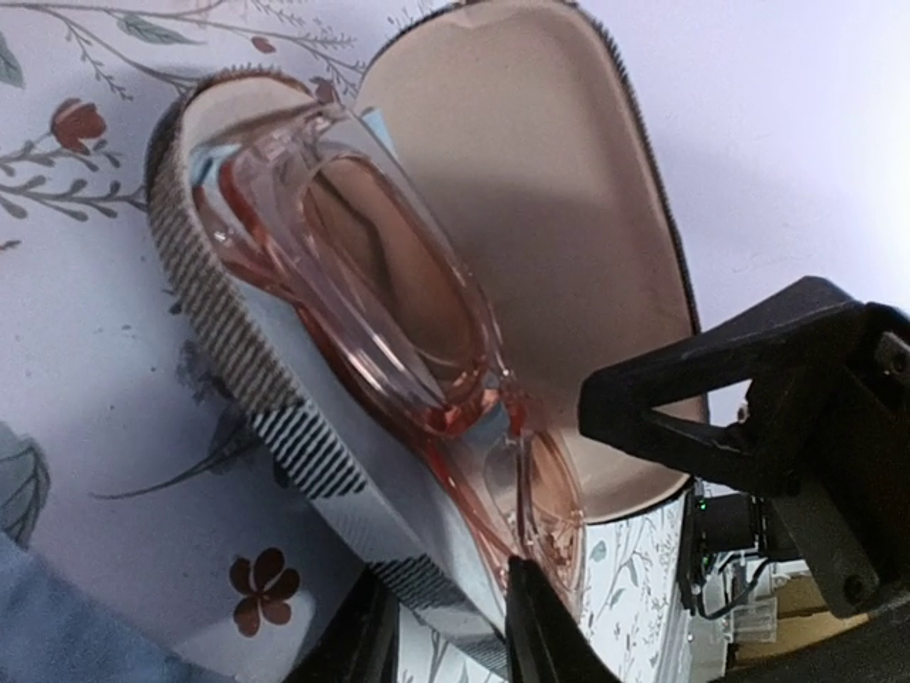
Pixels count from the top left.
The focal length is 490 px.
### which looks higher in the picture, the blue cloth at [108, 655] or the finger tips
the finger tips

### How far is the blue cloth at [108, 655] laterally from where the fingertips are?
left: 53 millimetres

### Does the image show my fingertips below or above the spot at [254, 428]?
below

